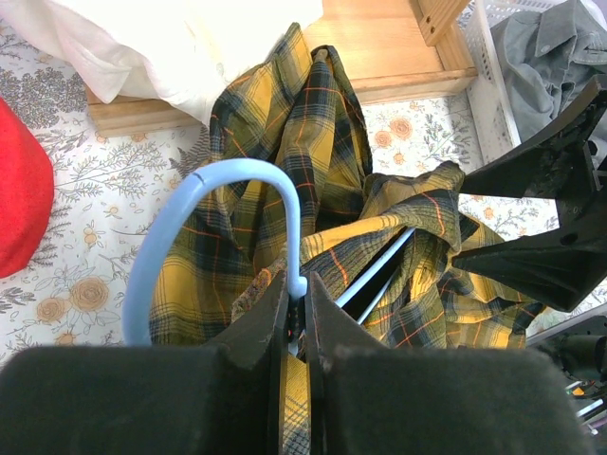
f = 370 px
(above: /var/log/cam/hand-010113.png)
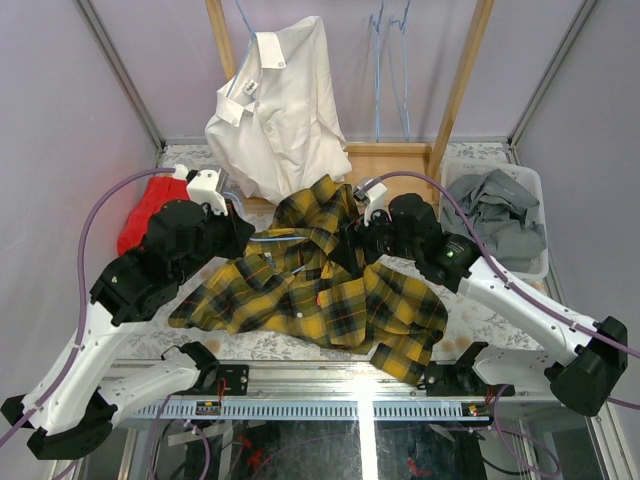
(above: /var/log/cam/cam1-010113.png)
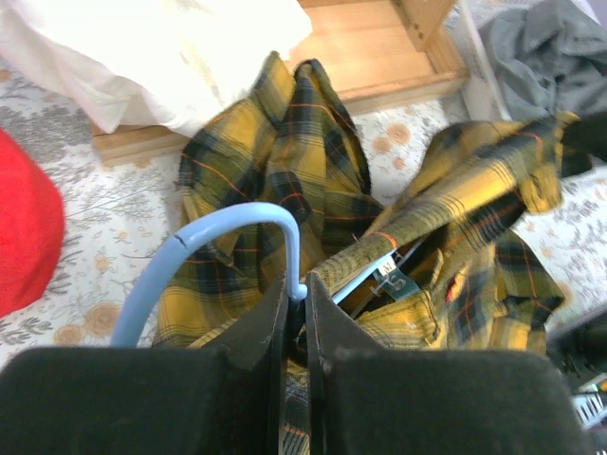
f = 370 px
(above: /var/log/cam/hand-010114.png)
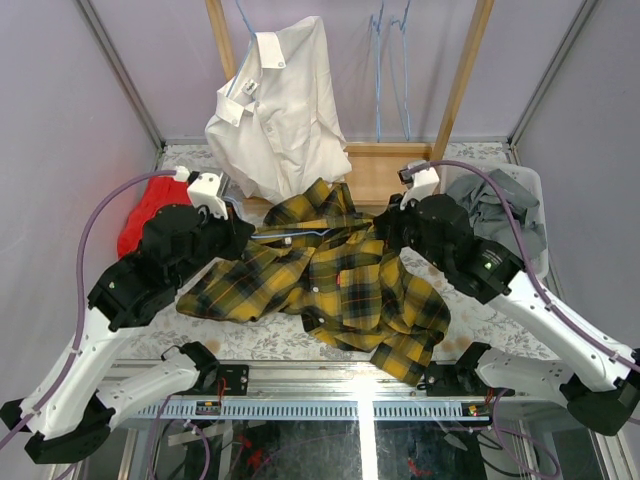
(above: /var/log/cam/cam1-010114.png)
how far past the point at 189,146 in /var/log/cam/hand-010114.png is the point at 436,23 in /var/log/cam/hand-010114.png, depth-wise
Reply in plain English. Looks like 193 mm.
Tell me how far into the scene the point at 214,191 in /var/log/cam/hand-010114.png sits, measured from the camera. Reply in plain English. Close to 457 mm.
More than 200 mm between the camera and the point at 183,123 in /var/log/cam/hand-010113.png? yes
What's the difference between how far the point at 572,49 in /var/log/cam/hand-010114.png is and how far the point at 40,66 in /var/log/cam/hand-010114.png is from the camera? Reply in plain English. It's 203 mm deeper.
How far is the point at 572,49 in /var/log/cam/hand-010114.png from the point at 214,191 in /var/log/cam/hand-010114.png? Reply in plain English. That's roughly 528 mm.
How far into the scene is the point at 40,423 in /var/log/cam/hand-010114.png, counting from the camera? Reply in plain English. Depth: 30 mm.
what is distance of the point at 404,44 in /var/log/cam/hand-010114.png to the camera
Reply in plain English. Around 654 mm.
